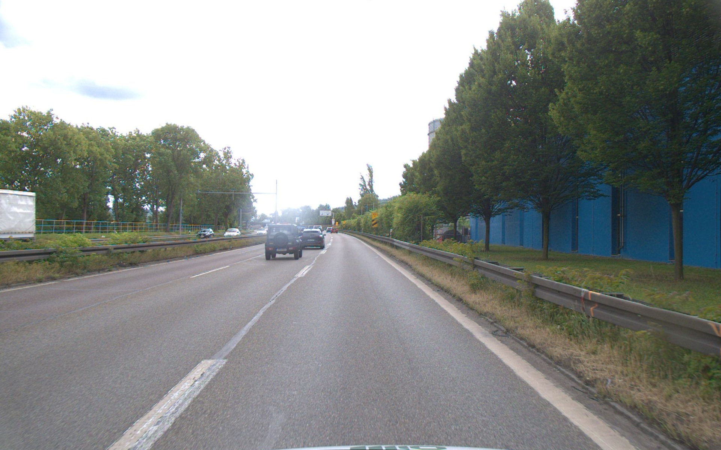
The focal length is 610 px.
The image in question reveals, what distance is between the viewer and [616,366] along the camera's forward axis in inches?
234

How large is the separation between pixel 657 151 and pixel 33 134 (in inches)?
2061

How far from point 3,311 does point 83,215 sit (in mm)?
61815

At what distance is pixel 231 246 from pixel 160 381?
4040 centimetres

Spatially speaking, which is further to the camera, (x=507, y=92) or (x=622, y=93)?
(x=507, y=92)

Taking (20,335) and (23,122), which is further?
(23,122)

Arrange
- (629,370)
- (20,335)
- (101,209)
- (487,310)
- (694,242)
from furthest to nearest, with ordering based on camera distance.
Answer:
(101,209) → (694,242) → (487,310) → (20,335) → (629,370)

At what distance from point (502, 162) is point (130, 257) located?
57.4ft

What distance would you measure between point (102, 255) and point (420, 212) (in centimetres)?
1578

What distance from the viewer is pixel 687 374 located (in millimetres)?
5381

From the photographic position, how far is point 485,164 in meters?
30.7

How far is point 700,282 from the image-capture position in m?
17.3

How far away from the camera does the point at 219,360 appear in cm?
701

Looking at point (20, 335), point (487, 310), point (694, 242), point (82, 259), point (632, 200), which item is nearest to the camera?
point (20, 335)

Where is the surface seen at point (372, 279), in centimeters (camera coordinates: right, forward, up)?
(18, 1764, -161)

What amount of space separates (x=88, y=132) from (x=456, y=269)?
59.4 m

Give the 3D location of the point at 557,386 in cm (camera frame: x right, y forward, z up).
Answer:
(186, 590, -154)

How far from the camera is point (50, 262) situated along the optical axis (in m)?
18.7

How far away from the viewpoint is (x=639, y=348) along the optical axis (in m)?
6.70

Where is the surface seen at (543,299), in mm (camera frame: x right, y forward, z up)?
(2730, 9357, -1155)

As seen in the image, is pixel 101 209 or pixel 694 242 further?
pixel 101 209

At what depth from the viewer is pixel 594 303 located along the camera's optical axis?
292 inches

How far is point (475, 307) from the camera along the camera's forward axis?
35.5 feet
